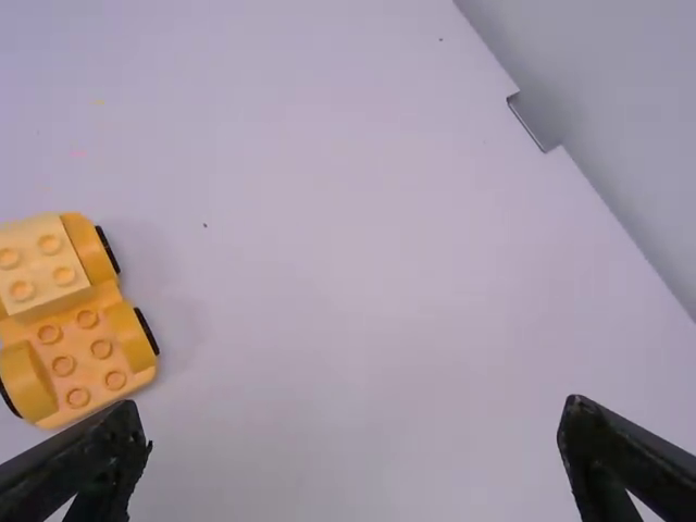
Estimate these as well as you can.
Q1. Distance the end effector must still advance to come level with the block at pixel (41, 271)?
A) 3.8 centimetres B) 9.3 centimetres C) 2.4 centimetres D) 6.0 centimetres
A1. B)

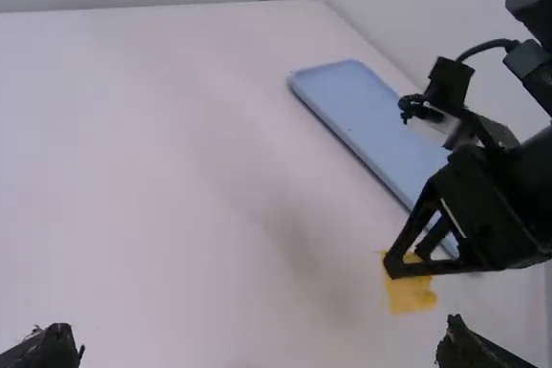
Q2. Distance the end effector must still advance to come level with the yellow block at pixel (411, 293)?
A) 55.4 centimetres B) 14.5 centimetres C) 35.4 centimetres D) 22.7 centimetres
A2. B)

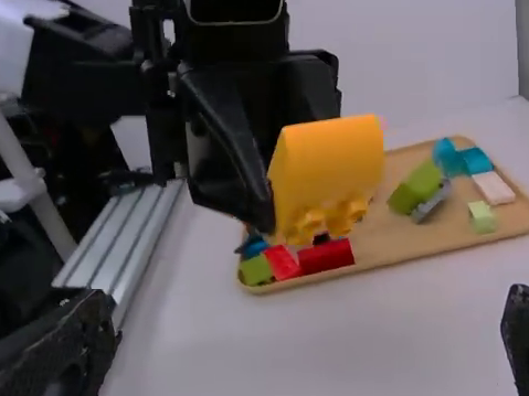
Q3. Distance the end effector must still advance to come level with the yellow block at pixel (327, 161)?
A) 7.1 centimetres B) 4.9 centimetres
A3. B)

